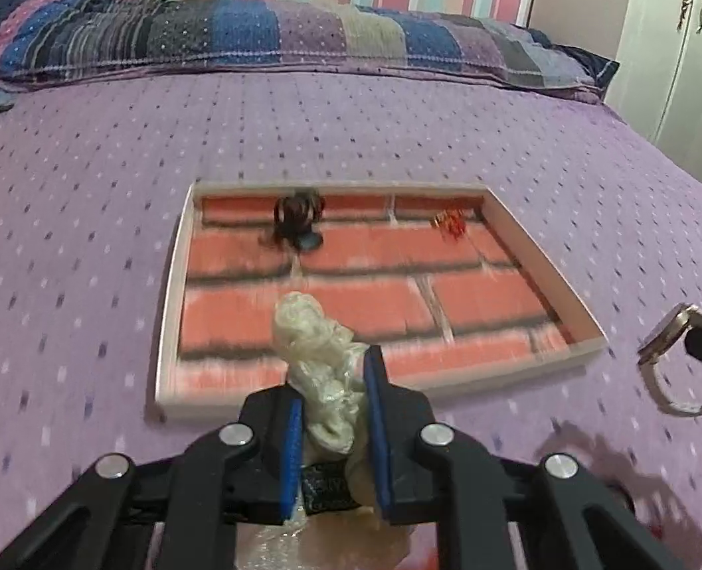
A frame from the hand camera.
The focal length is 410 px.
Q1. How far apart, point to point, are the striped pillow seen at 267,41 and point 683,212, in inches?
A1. approx. 39.3 inches

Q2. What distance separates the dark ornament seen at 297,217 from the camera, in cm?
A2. approx. 36.6 centimetres

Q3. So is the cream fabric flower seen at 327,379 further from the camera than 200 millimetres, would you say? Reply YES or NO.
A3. NO

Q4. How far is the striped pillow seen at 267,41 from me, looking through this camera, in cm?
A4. approx. 83.6 centimetres

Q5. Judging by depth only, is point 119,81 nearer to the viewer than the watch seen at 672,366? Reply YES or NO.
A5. NO

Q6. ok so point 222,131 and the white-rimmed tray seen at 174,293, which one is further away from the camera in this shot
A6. point 222,131

